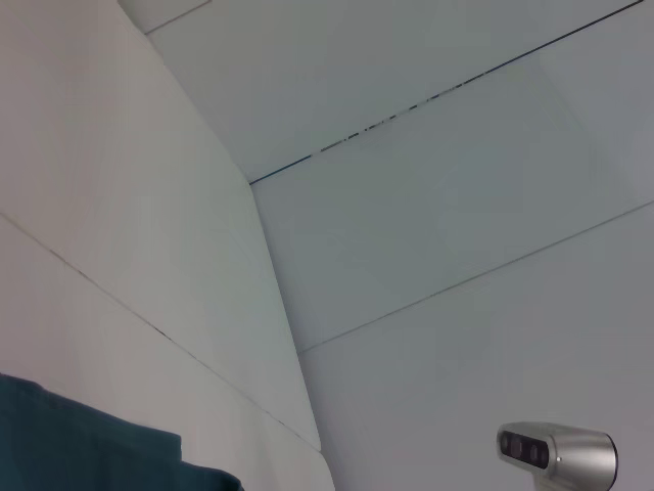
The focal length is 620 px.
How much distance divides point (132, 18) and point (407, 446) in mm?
761

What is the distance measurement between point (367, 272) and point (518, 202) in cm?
28.7

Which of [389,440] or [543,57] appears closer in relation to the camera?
[389,440]

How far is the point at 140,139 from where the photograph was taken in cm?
75.3

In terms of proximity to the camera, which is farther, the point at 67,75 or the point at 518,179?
the point at 518,179

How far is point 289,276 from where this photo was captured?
3.844 feet

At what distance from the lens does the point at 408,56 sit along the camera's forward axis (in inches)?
44.75

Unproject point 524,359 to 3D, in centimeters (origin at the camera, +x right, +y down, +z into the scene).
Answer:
(30.8, 16.6, 94.6)

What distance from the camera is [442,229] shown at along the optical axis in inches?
43.39

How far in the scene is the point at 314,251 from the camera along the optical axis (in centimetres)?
117.7

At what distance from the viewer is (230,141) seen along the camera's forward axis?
1190 millimetres

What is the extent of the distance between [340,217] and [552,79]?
1.526ft

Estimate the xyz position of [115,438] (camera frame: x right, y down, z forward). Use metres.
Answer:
(-0.134, 0.124, 0.411)

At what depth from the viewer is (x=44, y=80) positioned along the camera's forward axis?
56.5cm

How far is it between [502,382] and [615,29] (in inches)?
27.45

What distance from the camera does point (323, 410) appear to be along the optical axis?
3.362 ft

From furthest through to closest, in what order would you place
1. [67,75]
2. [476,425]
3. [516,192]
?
[516,192] → [476,425] → [67,75]
